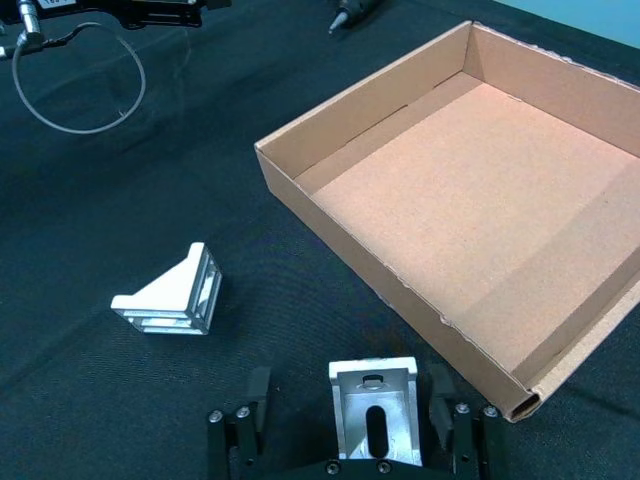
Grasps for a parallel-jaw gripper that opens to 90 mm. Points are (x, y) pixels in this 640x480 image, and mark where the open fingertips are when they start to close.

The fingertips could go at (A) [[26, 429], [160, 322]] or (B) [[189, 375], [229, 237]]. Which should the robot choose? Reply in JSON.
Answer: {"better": "B", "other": "finger_hits_object"}

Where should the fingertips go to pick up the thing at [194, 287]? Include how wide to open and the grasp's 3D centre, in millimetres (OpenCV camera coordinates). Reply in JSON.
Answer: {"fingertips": [[121, 345], [232, 255]], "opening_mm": 76, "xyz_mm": [-78, 32, 220]}

